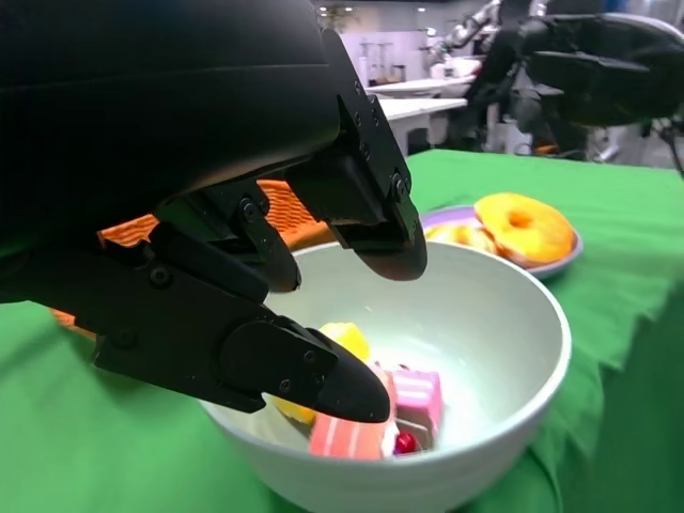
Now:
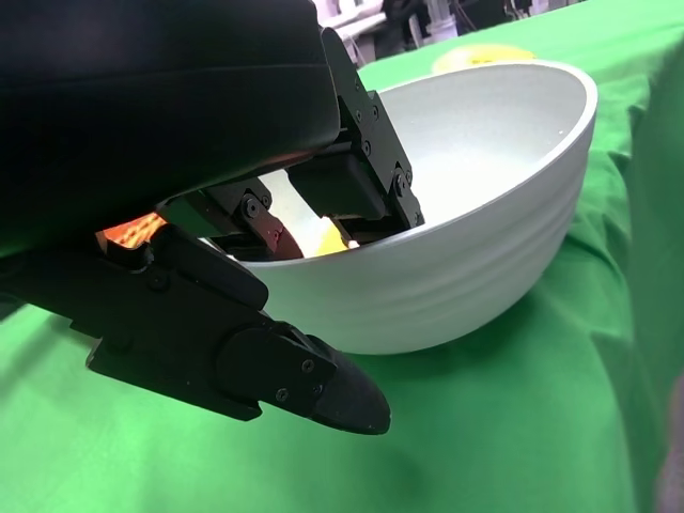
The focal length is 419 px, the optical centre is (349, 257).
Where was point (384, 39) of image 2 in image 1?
[458, 117]
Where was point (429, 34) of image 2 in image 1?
[505, 122]
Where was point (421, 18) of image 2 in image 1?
[503, 107]
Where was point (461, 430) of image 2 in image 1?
out of view
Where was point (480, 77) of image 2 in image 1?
[489, 285]
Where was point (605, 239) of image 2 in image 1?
[559, 461]
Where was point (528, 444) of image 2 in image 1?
out of view
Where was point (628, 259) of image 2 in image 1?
[577, 485]
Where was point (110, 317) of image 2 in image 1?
on the gripper
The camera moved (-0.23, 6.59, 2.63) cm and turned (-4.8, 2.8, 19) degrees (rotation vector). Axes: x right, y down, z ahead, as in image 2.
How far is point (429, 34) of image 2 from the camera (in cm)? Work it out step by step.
Same point in image 1: (505, 122)
Lens distortion: small
Corrected for the turn = (505, 122) rotated by (4.8, -2.8, -19) degrees = (429, 43)
Disparity in y = 43 - 34 = 9 px, too small to triangulate
Depth ≈ 295.5 cm
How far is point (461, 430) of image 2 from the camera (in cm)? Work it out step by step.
Same point in image 1: out of view, so can't triangulate
Depth ≈ 17.6 cm
